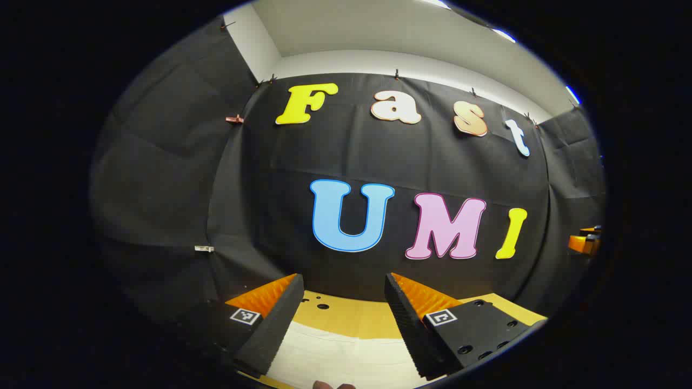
Let me know the depth of the black cloth booth wall at (411, 162). (in centimeters) Number only.
=> 67.3
Quick one: the yellow wooden tabletop at (352, 319) nearer the lens than the spot at pixel (213, 192)? Reply YES or NO.
=> YES
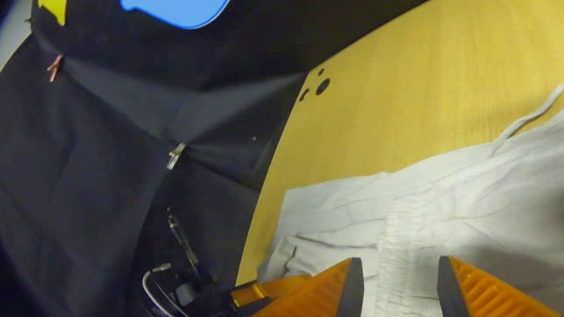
Let me know the depth of the spot at pixel (281, 209). (in centimeters) Number only.
=> 57.7
Quick one: the spot at pixel (376, 163) nearer the lens than the gathered waistband at (402, 240)? Reply YES or NO.
=> NO
